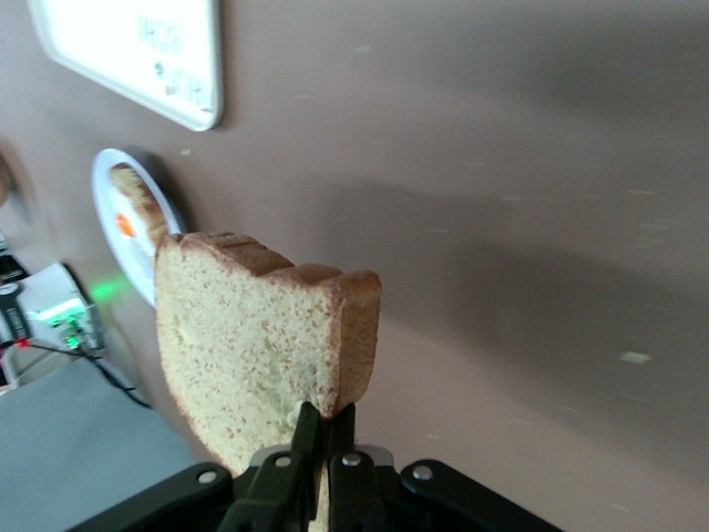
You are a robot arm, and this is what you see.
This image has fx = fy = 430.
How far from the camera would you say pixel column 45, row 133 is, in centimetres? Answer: That's 72.9 cm.
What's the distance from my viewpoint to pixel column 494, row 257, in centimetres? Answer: Roughly 27.3 cm.
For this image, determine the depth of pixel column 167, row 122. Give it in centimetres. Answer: Maybe 46.1 cm.
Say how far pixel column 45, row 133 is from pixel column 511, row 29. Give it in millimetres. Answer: About 805 mm, straight-line.
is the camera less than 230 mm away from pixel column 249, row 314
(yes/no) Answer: yes
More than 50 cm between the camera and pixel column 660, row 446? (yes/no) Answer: no
